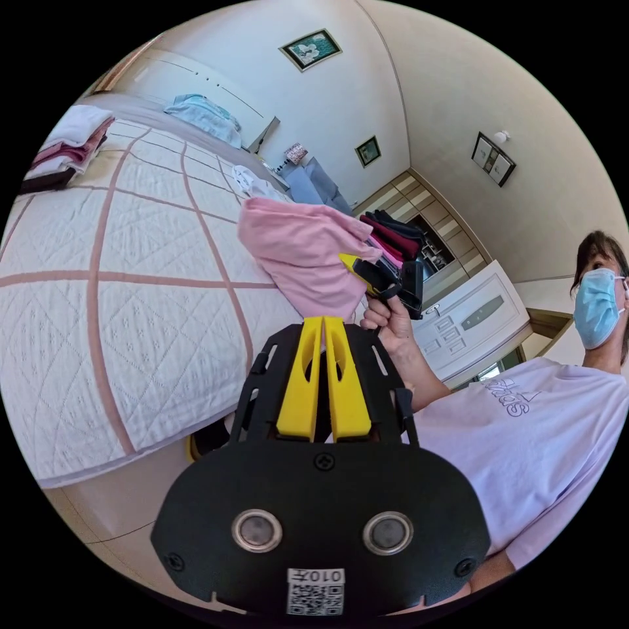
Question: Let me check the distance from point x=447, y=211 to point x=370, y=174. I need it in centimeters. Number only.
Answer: 172

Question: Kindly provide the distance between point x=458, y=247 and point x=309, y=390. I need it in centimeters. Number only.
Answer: 419

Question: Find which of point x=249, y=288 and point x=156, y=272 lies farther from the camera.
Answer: point x=249, y=288

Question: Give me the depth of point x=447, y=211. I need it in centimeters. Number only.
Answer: 277

